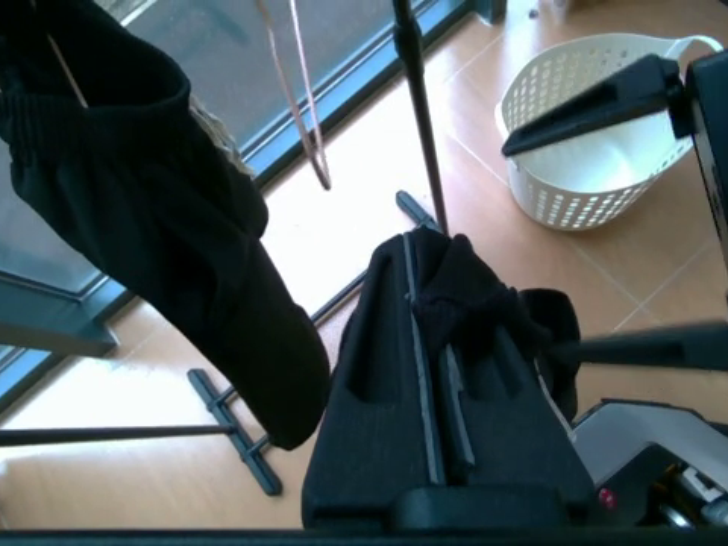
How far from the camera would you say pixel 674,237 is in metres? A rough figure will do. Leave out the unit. 1.2
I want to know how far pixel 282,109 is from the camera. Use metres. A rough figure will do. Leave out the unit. 1.4
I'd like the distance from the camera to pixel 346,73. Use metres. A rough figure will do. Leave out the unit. 1.5
